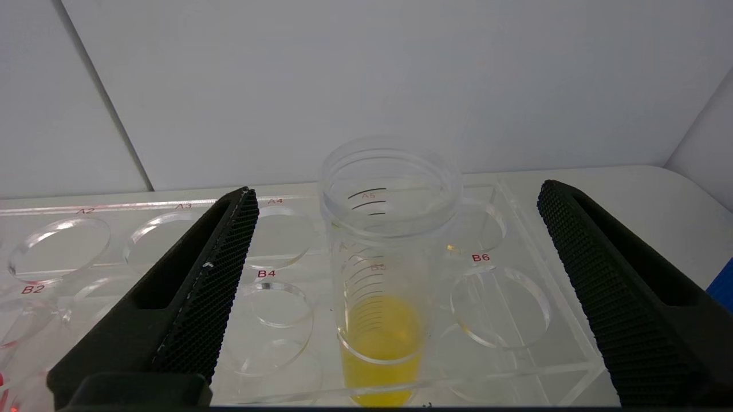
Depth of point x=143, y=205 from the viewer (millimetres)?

~250mm

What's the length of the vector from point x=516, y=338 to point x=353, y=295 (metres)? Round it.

~0.10m

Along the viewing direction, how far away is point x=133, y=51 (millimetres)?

~200mm

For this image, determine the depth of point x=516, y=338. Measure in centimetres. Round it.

~18cm

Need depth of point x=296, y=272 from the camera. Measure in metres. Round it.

~0.20m

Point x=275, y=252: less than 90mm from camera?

nope

